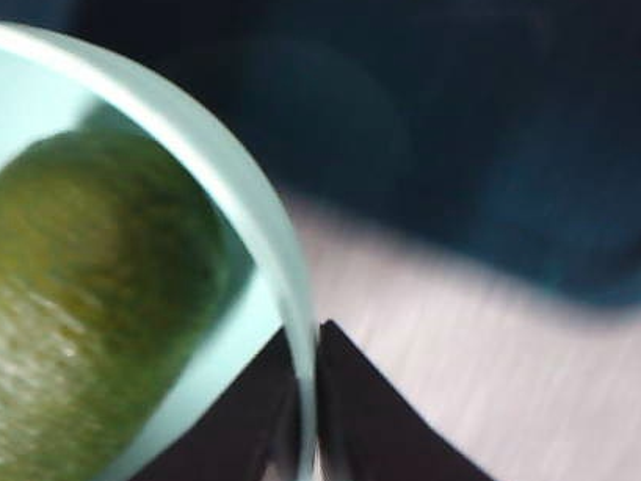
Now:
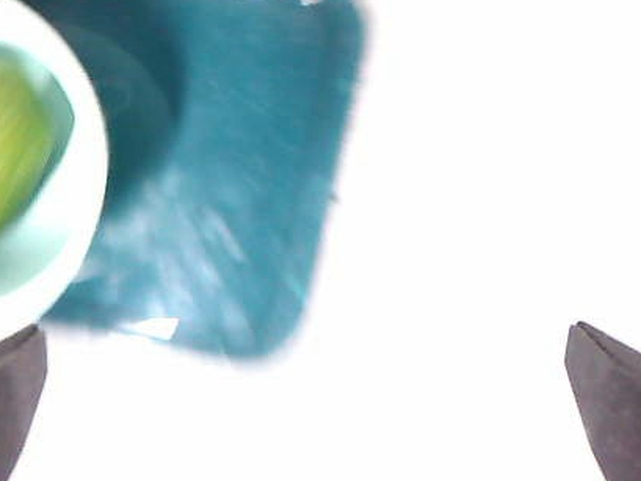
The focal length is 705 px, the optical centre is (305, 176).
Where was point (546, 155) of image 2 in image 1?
out of view
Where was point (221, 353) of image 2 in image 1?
[545, 259]
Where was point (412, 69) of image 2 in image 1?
out of view
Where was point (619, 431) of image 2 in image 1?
on the gripper
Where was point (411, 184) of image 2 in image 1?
out of view
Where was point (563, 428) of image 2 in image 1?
out of view
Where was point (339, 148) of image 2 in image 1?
out of view
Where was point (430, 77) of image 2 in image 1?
out of view
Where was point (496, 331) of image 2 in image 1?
out of view
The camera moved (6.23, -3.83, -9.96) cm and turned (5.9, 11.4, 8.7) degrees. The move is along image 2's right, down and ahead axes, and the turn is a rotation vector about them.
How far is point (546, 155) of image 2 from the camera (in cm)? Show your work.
Match in image 1: out of view, so can't triangulate
Estimated depth ≈ 28.3 cm
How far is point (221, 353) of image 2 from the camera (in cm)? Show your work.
Match in image 1: (545, 259)
Lens distortion: small
With the camera's turn undone = (545, 259) rotated by (-5.9, -11.4, -8.7) degrees = (414, 302)
Shift in x = 414 - 221 = 193 px
Pixels from centre = 414 - 305 = 109 px
Depth = (focal length · move right - pixels from centre · move ahead) / shift = (705 · 6.23 - 109 · (-9.96)) / 193 = (4392.15 - (-1085.64)) / 193 = 5477.79 / 193 = 28.4 cm
